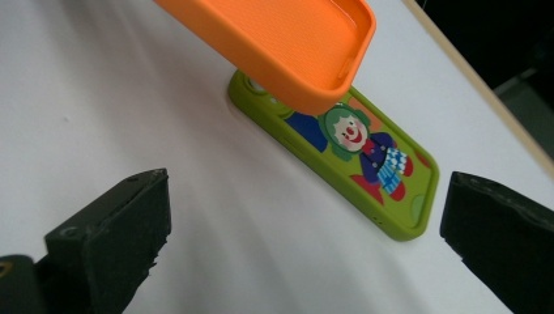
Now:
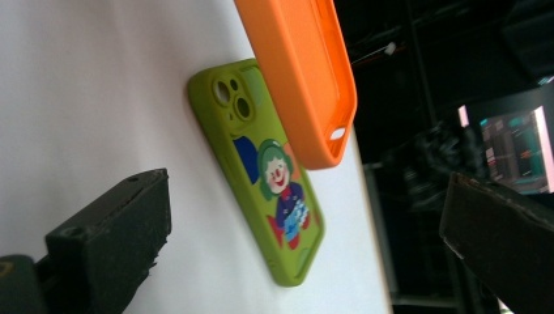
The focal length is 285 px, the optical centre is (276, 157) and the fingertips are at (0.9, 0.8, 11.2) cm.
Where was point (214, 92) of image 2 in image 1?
[248, 86]
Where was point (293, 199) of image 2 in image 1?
[381, 150]
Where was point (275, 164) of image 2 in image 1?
[343, 123]
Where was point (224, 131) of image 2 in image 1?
[270, 115]
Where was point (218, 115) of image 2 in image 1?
[259, 104]
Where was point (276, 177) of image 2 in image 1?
[349, 135]
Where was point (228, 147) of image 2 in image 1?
[280, 127]
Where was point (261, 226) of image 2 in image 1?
[349, 188]
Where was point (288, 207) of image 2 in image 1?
[376, 159]
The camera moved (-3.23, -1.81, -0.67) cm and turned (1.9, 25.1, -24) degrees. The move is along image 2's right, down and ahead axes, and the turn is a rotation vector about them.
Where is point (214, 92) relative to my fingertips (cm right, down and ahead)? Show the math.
Match in image 1: (248, 86)
Lens distortion: small
Corrected for the turn = (248, 86) rotated by (-1.9, -25.1, 24) degrees = (148, 54)
Shift in x = 148 - 214 = -66 px
Pixels from centre = 148 - 276 = -128 px
Depth = (focal length × move right - pixels from centre × move ahead) / shift = (285 × (-3.23) - (-128) × (-0.67)) / (-66) = (-920.55 - 85.76) / (-66) = -1006.31 / (-66) = 15.2 cm
Right of the camera = (x - centre x) × depth / focal length = (214 - 276) × 15.2 / 285 = -3.3 cm
Down from the camera = (y - centre y) × depth / focal length = (92 - 157) × 15.2 / 285 = -3.5 cm
From the fingertips = (right, down, depth) - fingertips = (-3.3, -3.5, 15.2) - (0.9, 0.8, 11.2) = (-4.2, -4.3, 4.0) cm
Would the fingertips close on that exact spot? no
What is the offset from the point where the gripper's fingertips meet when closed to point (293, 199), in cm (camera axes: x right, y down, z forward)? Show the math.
Match in image 1: (381, 150)
Lens distortion: small
Corrected for the turn = (381, 150) rotated by (-1.9, -25.1, 24) degrees = (247, 175)
Shift in x = 247 - 293 = -46 px
Pixels from centre = 247 - 276 = -29 px
Depth = (focal length × move right - pixels from centre × move ahead) / shift = (285 × (-3.23) - (-29) × (-0.67)) / (-46) = (-920.55 - 19.43) / (-46) = -939.98 / (-46) = 20.4 cm
Right of the camera = (x - centre x) × depth / focal length = (293 - 276) × 20.4 / 285 = 1.2 cm
Down from the camera = (y - centre y) × depth / focal length = (199 - 157) × 20.4 / 285 = 3.0 cm
From the fingertips = (right, down, depth) - fingertips = (1.2, 3.0, 20.4) - (0.9, 0.8, 11.2) = (0.3, 2.2, 9.2) cm
Would the fingertips close on that exact spot? no
